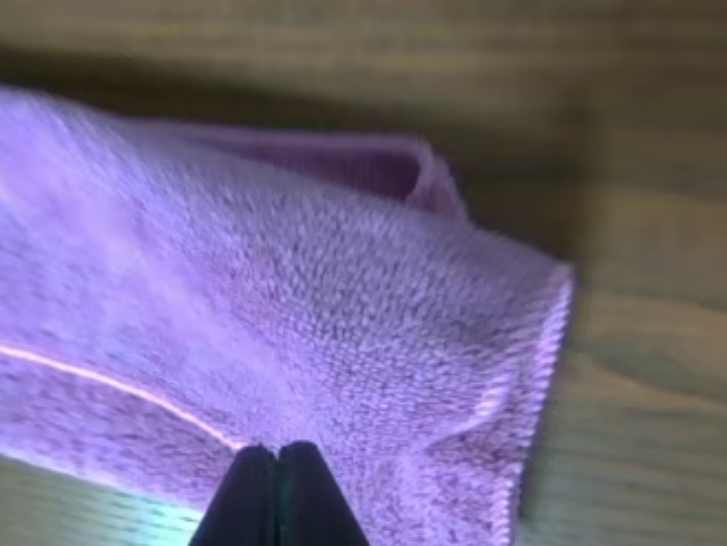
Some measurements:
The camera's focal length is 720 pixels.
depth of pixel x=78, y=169 Roughly 17.5 centimetres.
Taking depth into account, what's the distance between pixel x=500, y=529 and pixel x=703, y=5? Roughly 13.1 centimetres.
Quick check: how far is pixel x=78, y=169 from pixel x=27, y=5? Roughly 6.3 centimetres.
